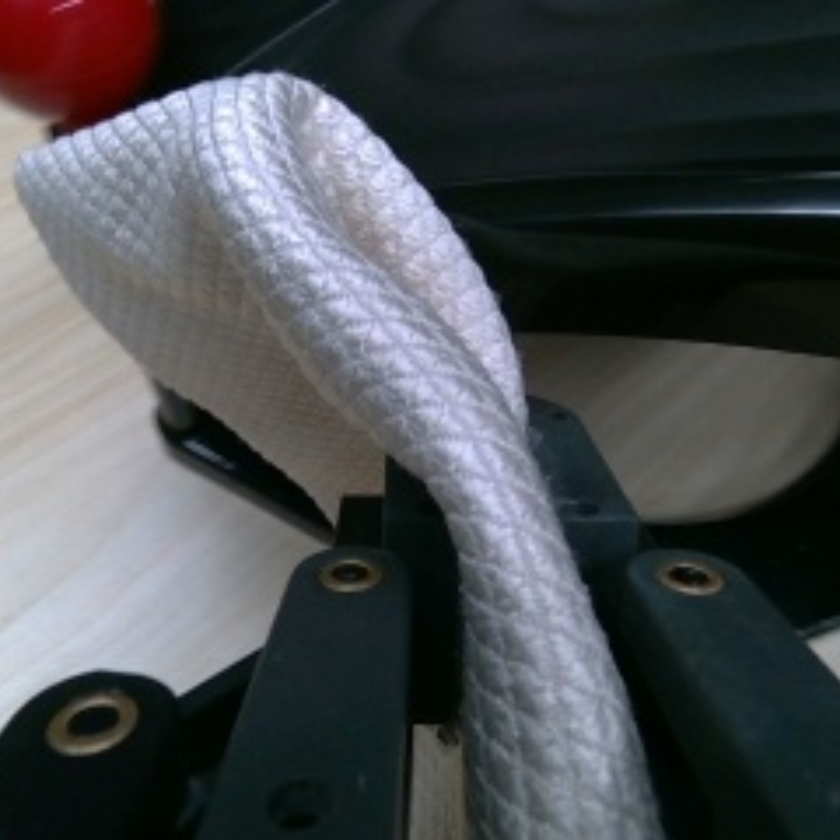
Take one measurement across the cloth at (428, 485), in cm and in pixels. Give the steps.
True span ≈ 9.2 cm
Opposite edges: (149, 105), (654, 794)
Span in the image = √((654 − 149)² + (794 − 105)²) = 854 px
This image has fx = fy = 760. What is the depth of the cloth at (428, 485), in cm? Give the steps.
Distance = focal length × true span ÷ span in the image = 760 × 9.2 ÷ 854 = 8.2 cm
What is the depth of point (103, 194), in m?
0.098
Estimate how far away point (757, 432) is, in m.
0.254
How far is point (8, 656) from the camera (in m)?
0.203
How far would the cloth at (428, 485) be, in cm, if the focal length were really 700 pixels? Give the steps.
Distance = focal length × true span ÷ span in the image = 700 × 9.2 ÷ 854 = 7.5 cm
